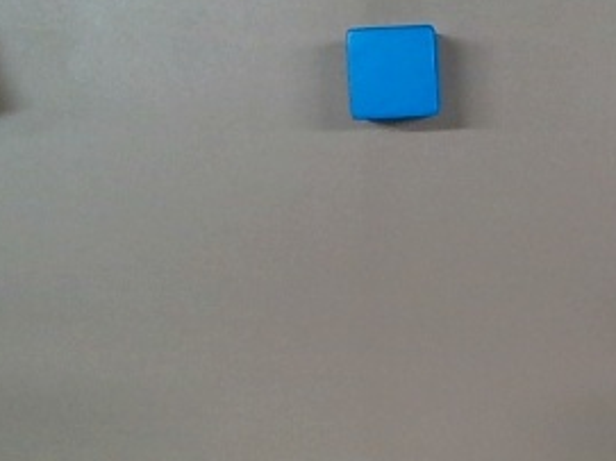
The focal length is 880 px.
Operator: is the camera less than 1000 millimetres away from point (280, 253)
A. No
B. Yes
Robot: B. Yes
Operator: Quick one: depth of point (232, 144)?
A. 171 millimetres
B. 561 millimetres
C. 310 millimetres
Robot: B. 561 millimetres
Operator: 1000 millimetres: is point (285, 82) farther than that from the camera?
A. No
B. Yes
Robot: A. No
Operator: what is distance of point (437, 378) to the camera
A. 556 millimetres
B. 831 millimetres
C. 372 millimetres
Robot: A. 556 millimetres
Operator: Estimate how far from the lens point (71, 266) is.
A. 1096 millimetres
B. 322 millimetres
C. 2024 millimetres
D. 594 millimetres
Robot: D. 594 millimetres
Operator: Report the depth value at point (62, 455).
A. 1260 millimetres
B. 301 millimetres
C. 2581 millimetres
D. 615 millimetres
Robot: D. 615 millimetres
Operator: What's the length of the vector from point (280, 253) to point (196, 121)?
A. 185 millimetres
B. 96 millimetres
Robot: B. 96 millimetres
